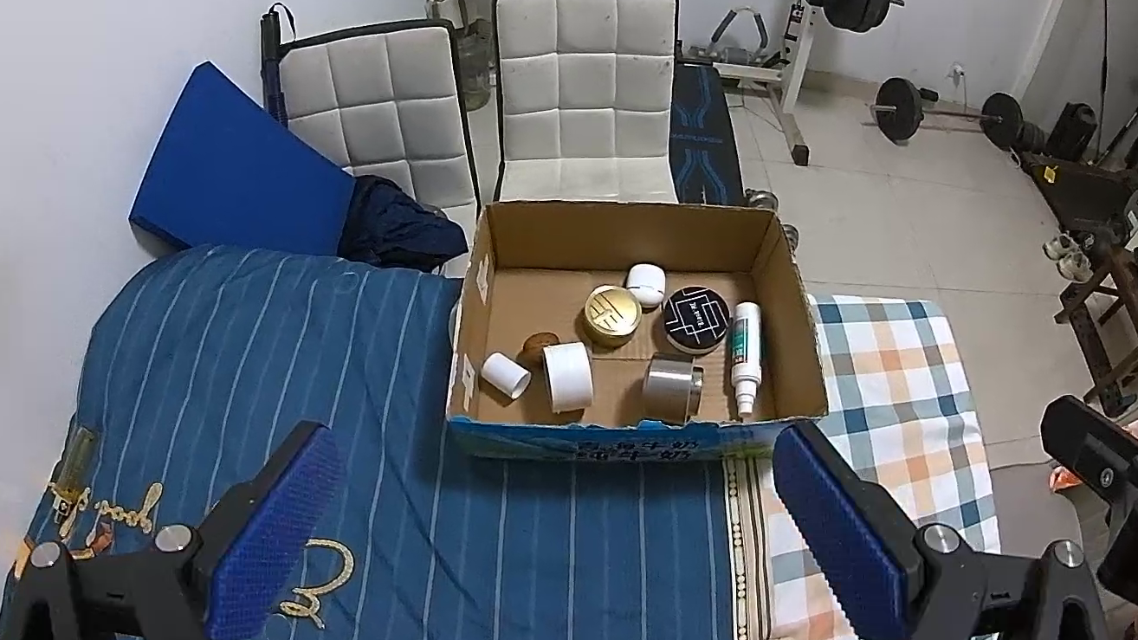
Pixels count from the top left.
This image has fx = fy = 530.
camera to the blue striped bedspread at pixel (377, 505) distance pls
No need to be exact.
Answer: Close to 0.46 meters.
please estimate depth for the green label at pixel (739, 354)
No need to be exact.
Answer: 0.53 meters or so.
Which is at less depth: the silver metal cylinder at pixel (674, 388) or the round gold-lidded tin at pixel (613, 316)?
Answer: Looks like the silver metal cylinder.
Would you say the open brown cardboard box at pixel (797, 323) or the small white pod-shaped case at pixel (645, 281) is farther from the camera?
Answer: It's the small white pod-shaped case.
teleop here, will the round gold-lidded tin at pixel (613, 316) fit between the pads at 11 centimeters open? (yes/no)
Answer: Yes.
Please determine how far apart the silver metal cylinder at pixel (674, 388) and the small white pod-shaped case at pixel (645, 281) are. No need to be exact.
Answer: 0.16 meters or so.
